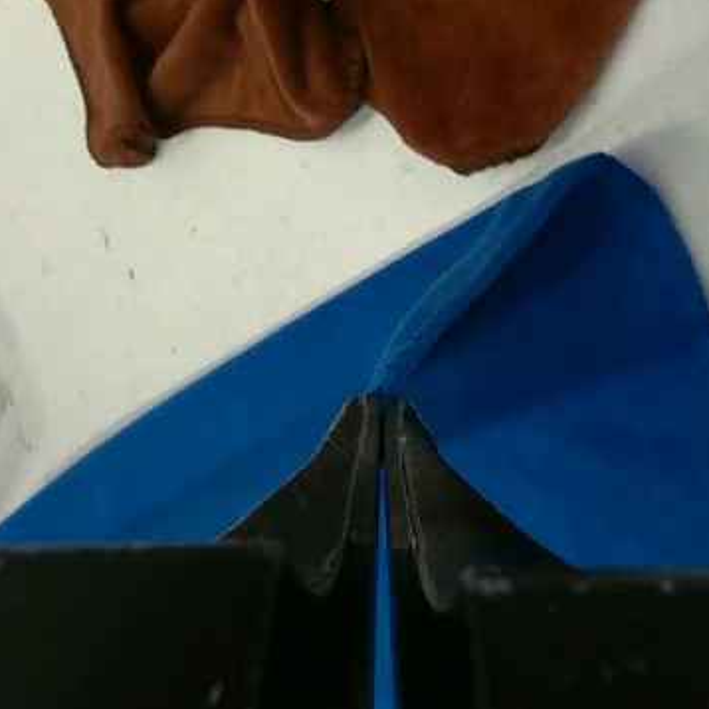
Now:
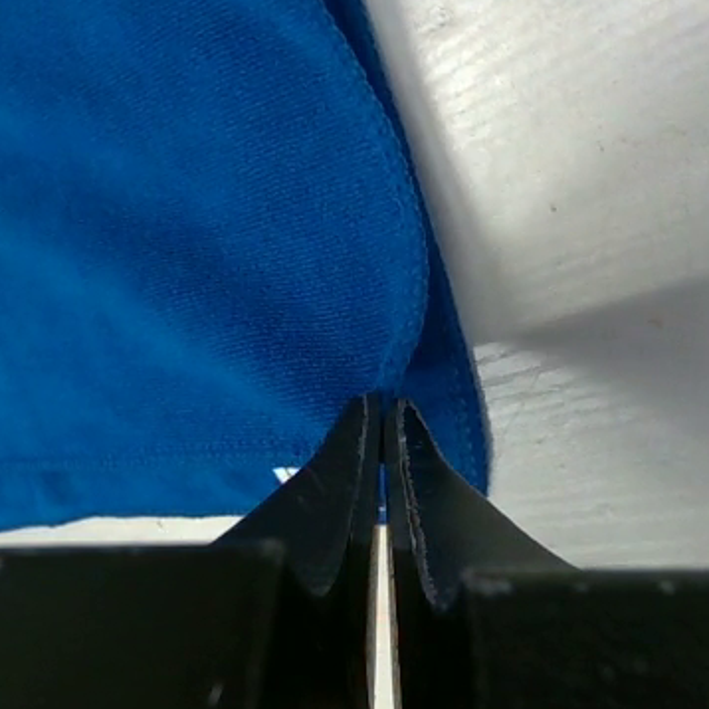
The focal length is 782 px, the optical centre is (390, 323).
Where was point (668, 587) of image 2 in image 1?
on the gripper
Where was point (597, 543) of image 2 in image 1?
out of view
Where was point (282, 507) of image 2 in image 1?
on the gripper
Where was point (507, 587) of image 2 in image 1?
on the gripper
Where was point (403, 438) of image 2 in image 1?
on the gripper
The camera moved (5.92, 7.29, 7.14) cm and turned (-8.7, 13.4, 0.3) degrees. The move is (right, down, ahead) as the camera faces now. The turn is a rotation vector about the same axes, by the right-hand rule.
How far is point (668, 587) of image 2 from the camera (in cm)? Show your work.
Match in image 1: it moves with the camera, so can't triangulate
Depth by eye ≈ 3.3 cm
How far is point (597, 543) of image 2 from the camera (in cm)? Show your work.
Match in image 1: out of view, so can't triangulate
Depth by eye ≈ 16.6 cm
